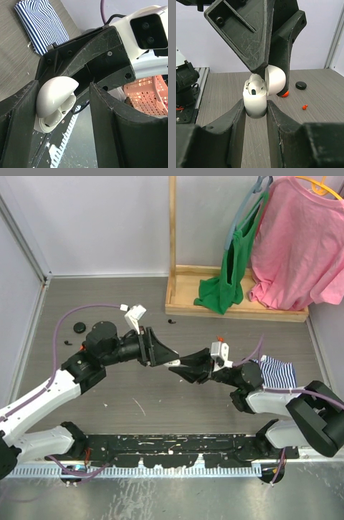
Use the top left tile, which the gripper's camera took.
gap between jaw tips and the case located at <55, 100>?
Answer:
approx 26 mm
